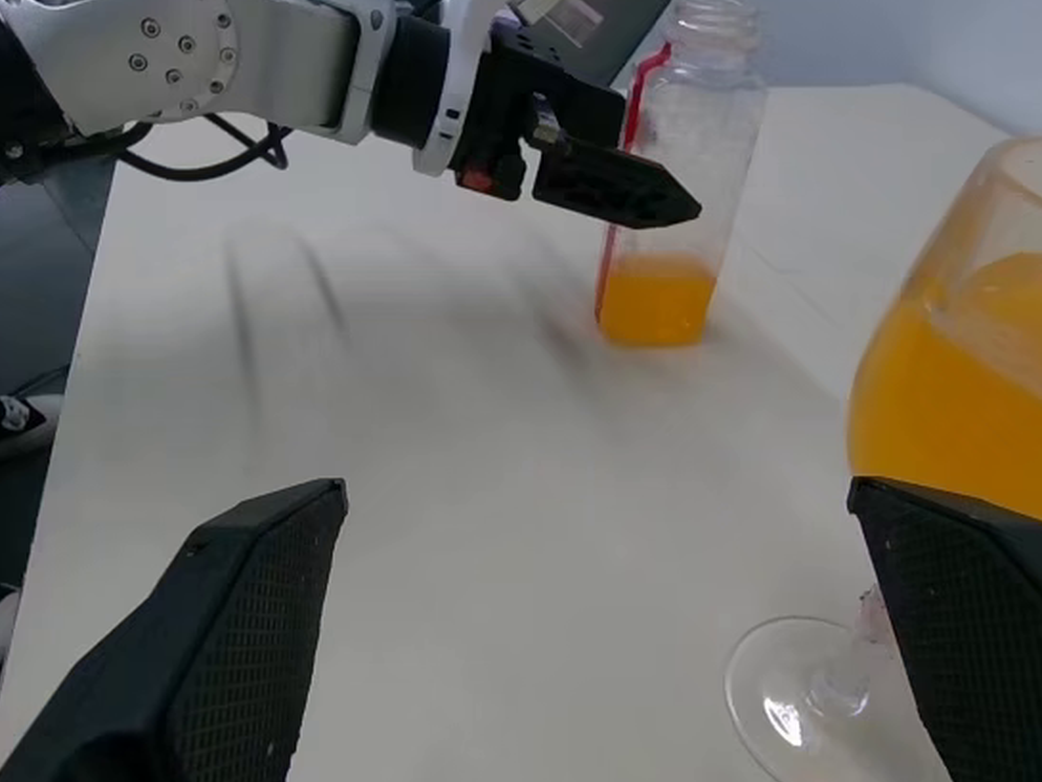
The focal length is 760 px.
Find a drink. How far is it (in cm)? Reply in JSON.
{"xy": [654, 295], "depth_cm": 36.5}
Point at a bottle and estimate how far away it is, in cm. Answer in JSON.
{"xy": [696, 100], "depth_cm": 30.5}
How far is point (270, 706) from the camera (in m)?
0.07
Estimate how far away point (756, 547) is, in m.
0.28
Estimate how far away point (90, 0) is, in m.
0.24
